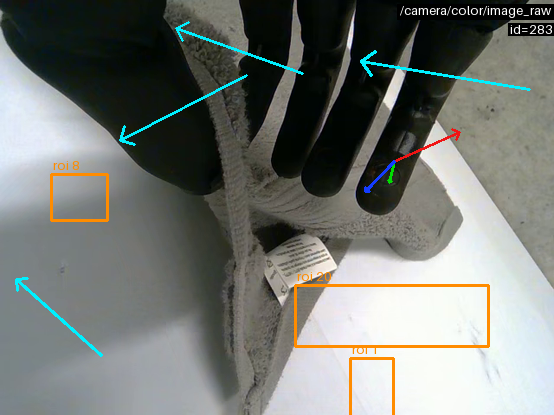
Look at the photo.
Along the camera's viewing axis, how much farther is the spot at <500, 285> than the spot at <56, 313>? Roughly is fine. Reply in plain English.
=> My estimate is 28 centimetres.
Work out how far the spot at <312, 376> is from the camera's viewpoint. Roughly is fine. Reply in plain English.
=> Estimated at 16 centimetres.
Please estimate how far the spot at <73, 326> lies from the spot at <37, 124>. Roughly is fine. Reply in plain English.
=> Around 8 centimetres, point to point.
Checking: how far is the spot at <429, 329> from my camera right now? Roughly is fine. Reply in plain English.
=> Depth: 25 centimetres.
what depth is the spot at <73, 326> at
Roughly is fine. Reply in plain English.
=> The spot at <73, 326> sits about 11 centimetres away.
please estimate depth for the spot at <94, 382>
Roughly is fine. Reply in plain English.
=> 11 centimetres, roughly.
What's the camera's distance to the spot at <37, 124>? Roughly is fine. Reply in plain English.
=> Around 14 centimetres.
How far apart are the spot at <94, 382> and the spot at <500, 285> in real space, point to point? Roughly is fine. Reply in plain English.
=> Around 42 centimetres, point to point.
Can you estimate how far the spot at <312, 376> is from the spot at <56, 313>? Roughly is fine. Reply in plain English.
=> Best guess: 11 centimetres.
